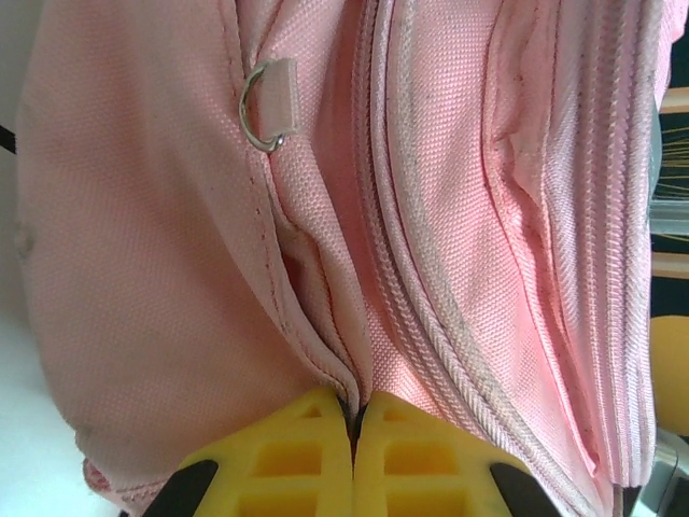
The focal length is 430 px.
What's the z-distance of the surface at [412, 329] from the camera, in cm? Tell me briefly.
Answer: In this image, the depth of the surface at [412, 329] is roughly 9.2 centimeters.
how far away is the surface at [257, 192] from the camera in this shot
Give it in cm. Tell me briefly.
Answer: The camera is separated from the surface at [257, 192] by 7.7 centimeters.
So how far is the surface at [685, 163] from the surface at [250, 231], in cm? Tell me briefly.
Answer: The distance from the surface at [685, 163] to the surface at [250, 231] is 74.8 centimeters.
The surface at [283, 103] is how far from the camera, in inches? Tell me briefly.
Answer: The camera is separated from the surface at [283, 103] by 2.9 inches.
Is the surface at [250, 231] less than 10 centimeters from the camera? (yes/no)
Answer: Yes.
